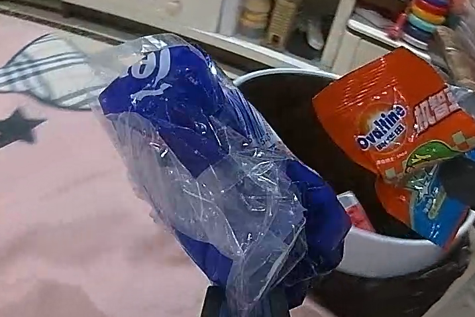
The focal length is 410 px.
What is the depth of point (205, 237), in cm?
10.7
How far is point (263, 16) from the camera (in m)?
1.289
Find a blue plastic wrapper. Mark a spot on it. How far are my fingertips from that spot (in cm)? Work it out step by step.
Where the fingertips would meet: at (239, 300), depth ≈ 13.1 cm
Blue plastic wrapper: at (250, 213), depth ≈ 10.6 cm
Ahead = object depth - fingertip depth = 10.6 - 13.1 = -2.5 cm
Right of the fingertips ≈ 0.3 cm
Down from the fingertips ≈ -3.0 cm
Total distance = √(ahead² + right² + down²) = √((-2.5)² + 0.3² + (-3.0)²) = 3.9 cm
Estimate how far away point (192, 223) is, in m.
0.108
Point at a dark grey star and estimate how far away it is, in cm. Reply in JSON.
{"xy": [11, 129], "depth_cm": 26.0}
